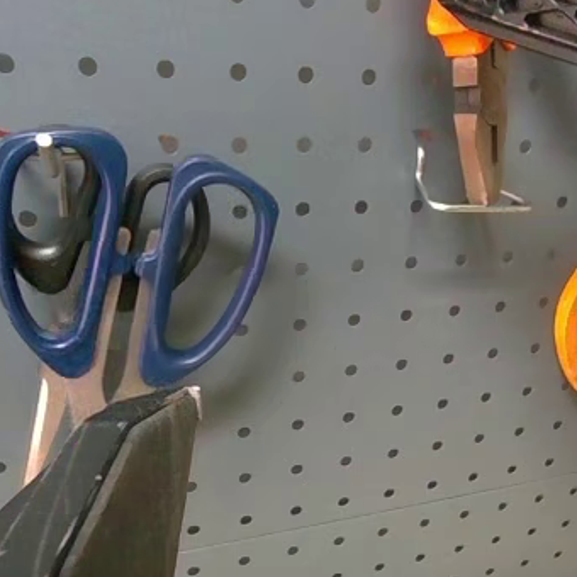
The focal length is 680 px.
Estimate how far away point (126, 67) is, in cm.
21.6
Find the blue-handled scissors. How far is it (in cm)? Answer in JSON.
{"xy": [70, 350], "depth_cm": 20.8}
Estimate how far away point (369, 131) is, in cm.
25.3
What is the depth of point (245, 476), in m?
0.30
